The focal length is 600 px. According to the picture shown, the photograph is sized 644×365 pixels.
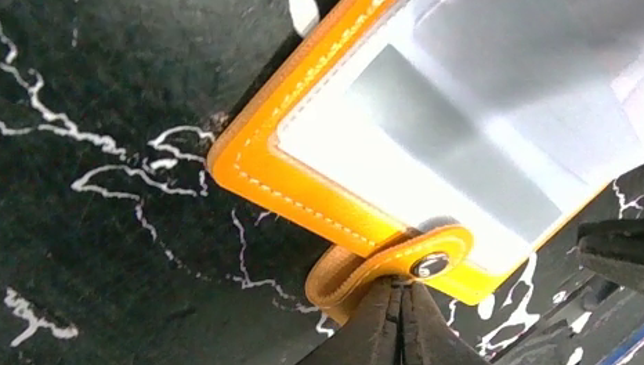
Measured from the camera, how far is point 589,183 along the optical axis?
5.97 inches

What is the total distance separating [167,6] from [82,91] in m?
0.02

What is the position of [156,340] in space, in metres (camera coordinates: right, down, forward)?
(-0.033, 0.032, 0.124)

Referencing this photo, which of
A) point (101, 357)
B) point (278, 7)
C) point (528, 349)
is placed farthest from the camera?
point (528, 349)

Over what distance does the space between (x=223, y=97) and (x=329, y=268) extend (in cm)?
4.9

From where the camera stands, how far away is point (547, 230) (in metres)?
0.16

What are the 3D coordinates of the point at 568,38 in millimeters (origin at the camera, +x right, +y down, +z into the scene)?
(49, -29, 116)

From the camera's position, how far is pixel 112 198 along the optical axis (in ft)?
0.33

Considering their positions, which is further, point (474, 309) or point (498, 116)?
point (474, 309)

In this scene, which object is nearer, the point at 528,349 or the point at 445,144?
the point at 445,144

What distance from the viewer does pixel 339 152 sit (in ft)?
0.37

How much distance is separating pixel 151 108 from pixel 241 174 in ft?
0.06

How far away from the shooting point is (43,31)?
8.4 centimetres

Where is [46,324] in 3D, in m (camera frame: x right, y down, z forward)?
(-0.047, 0.025, 0.109)

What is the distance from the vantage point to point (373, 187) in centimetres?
12.2

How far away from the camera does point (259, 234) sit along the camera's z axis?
0.12m

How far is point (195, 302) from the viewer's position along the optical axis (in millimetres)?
123

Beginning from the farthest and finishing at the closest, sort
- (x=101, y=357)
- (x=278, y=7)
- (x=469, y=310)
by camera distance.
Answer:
1. (x=469, y=310)
2. (x=101, y=357)
3. (x=278, y=7)

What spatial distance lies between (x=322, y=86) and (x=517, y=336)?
147mm

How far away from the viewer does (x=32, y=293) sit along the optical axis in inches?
4.12

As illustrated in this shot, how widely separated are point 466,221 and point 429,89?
0.138 feet

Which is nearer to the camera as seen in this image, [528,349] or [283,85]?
[283,85]
